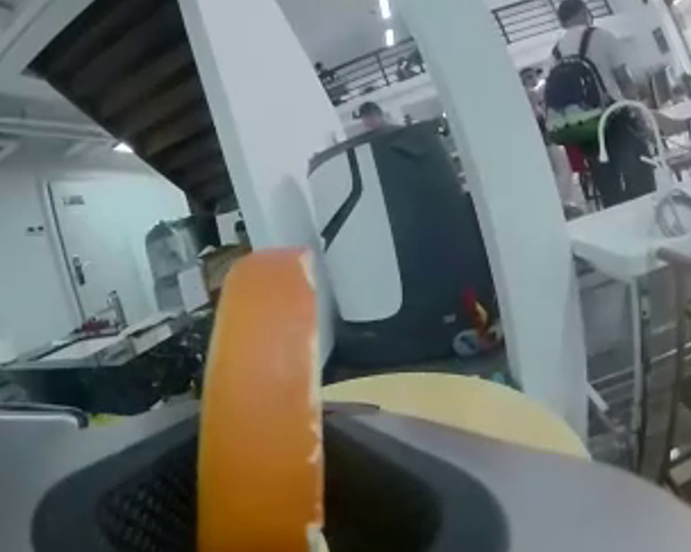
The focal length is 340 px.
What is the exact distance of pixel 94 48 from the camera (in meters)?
1.576

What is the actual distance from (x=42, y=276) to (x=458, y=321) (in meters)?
3.581

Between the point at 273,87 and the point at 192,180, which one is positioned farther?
the point at 192,180

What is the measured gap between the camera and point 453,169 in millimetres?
1407

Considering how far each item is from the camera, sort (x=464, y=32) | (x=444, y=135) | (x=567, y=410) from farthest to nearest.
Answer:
1. (x=444, y=135)
2. (x=567, y=410)
3. (x=464, y=32)

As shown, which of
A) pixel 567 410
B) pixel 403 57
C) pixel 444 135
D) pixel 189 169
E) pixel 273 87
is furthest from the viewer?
pixel 403 57

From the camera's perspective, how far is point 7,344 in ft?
3.335

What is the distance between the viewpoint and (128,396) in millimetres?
753

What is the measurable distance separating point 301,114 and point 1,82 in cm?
217.3

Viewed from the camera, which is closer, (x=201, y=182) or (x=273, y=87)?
(x=273, y=87)

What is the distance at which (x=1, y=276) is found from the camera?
2.153 meters

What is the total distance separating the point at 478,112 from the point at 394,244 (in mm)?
654

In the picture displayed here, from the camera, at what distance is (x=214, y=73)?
119.3 cm

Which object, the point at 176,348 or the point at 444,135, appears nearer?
the point at 176,348

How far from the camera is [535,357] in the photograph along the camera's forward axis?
102.9cm

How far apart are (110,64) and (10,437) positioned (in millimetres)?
2611

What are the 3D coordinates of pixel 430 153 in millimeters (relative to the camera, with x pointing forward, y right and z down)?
(1354, 357, -487)

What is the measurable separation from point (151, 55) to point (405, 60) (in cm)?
564.1

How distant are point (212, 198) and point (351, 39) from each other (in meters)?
5.526

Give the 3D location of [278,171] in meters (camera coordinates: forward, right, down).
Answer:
(1.568, -0.311, -0.499)

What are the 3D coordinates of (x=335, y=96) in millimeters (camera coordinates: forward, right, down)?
(6325, -103, -3554)

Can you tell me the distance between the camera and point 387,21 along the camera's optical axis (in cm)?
606.4

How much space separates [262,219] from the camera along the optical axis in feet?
4.284
